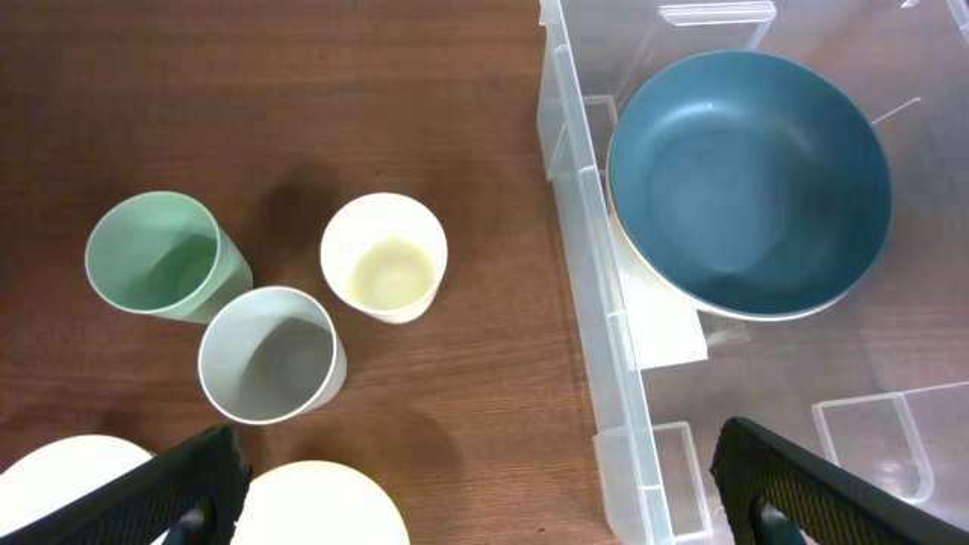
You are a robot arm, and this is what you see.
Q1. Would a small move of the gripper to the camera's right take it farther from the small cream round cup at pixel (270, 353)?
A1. Yes

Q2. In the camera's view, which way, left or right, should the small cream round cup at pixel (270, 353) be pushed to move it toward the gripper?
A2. Right

